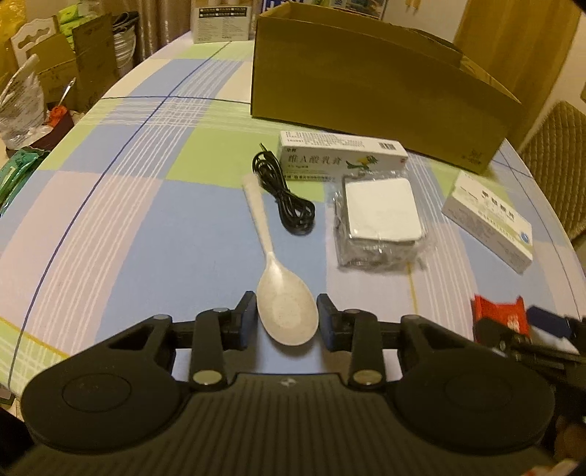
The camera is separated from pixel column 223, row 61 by 44.7 cm.
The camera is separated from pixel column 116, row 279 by 17.4 cm.
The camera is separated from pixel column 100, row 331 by 14.7 cm.
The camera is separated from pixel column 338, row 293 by 19.4 cm.
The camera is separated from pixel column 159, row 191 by 23.0 cm.
